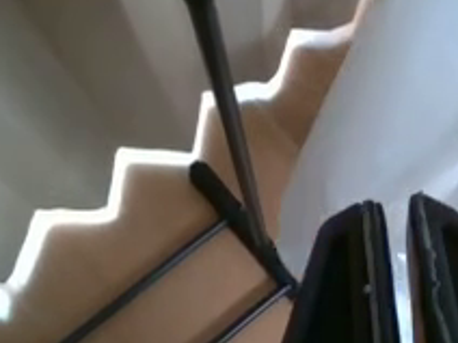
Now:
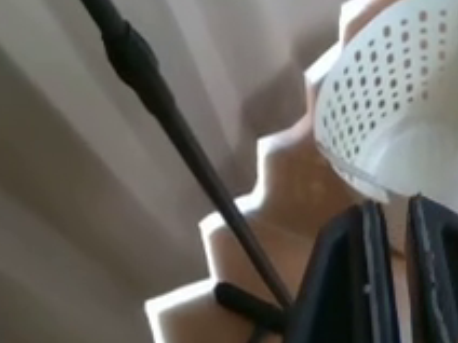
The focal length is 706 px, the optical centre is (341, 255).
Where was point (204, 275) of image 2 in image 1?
[187, 147]
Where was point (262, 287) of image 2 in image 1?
[232, 179]
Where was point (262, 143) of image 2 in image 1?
[296, 35]
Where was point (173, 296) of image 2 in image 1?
[149, 155]
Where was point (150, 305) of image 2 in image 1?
[122, 153]
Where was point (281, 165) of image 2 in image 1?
[306, 63]
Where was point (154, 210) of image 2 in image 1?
[160, 64]
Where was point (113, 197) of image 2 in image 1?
[121, 38]
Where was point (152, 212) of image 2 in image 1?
[157, 66]
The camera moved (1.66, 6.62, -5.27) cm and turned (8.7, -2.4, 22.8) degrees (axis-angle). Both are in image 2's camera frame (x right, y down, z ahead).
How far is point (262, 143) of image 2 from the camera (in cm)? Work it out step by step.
Match in image 1: (296, 35)
Lens distortion: small
Without the rotation = (296, 35) rotated by (-8.7, 2.4, -22.8) degrees = (268, 173)
Shift in y = 173 − 143 = 30 px
Pixels from centre = 173 − 255 = -82 px
Depth = (focal length × move down − pixels from centre × move ahead) / shift = (706 × 6.62 − (-82) × (-5.27)) / 30 = (4673.72 − 432.14) / 30 = 4241.58 / 30 = 141.4 cm
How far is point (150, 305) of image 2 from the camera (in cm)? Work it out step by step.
Match in image 1: (122, 153)
Lens distortion: small
Without the rotation = (122, 153) rotated by (-8.7, 2.4, -22.8) degrees = (152, 344)
Shift in y = 344 − 305 = 39 px
Pixels from centre = 344 − 255 = 89 px
Depth = (focal length × move down − pixels from centre × move ahead) / shift = (706 × 6.62 − 89 × (-5.27)) / 39 = (4673.72 − (-469.03)) / 39 = 5142.75 / 39 = 131.9 cm
